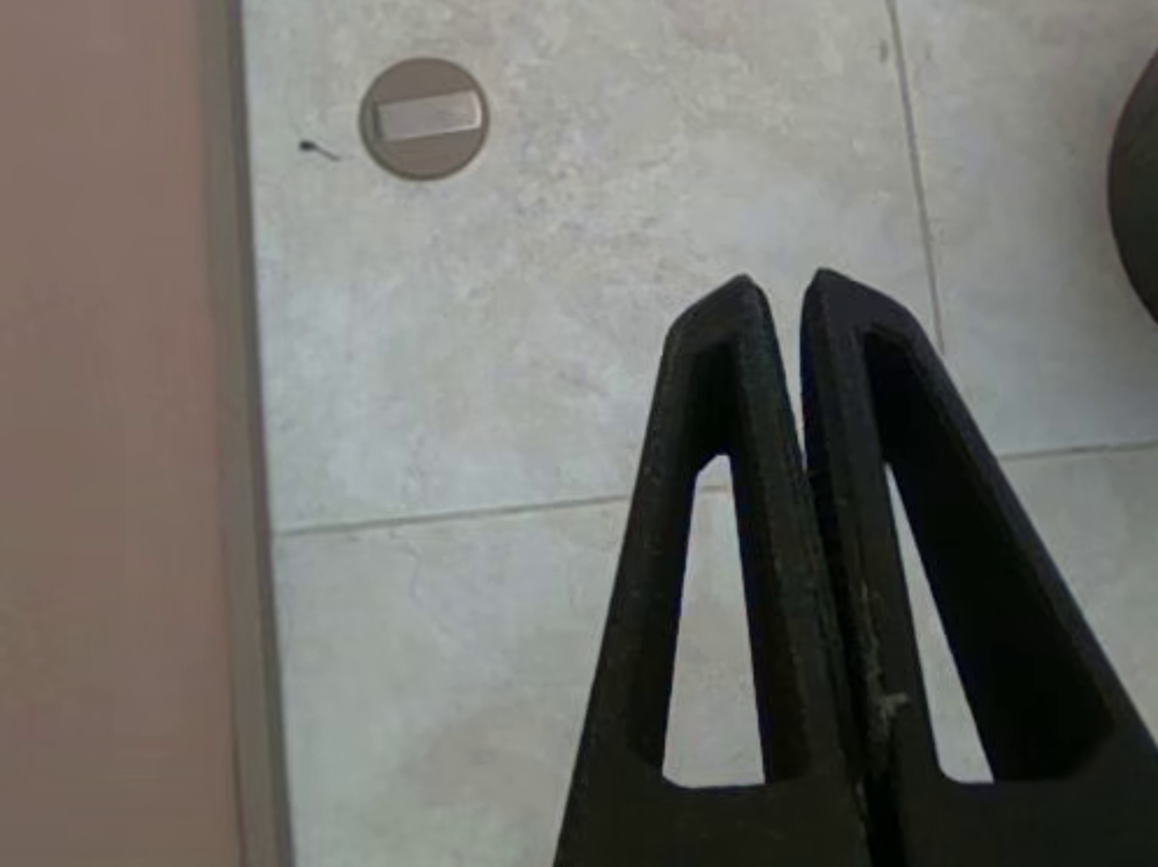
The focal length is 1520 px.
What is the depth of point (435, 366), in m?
0.673
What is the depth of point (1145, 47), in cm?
71.6
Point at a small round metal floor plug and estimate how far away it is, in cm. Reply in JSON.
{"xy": [419, 103], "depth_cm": 70.4}
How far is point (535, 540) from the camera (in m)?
0.654
